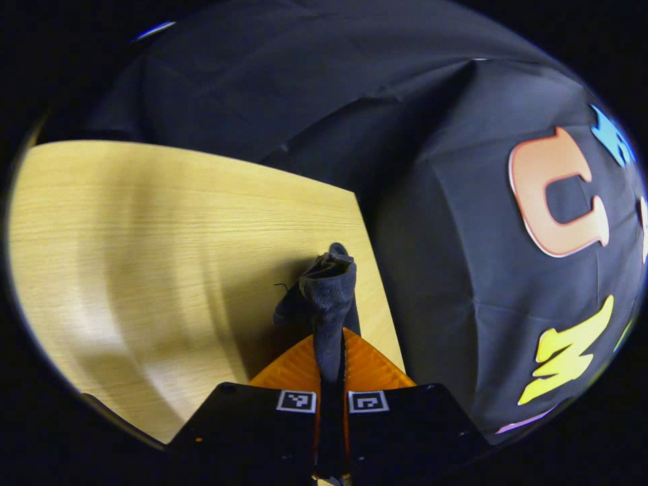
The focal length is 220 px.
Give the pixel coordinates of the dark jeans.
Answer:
(325,290)

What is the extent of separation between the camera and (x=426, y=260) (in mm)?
392

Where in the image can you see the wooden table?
(144,256)

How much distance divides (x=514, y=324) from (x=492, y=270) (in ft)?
0.477

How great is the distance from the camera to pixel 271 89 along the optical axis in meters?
0.399

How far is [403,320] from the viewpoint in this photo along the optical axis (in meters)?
0.417

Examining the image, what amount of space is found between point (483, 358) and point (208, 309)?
504 mm

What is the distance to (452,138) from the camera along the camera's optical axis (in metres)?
0.345

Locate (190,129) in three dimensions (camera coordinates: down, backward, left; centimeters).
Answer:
(-38.0, -46.1, 40.2)

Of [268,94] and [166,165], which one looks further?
[268,94]

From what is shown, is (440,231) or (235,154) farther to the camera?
(235,154)

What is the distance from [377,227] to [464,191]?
0.210m

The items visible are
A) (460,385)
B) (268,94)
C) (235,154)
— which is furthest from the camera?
(235,154)

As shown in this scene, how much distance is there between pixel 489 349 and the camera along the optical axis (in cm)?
29.6

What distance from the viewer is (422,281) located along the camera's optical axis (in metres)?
0.396

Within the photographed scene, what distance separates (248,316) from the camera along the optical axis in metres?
0.205

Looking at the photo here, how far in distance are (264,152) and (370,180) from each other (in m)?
0.318

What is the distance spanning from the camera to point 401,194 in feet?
1.390

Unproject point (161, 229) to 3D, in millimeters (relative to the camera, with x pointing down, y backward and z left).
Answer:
(-16, -162, 154)
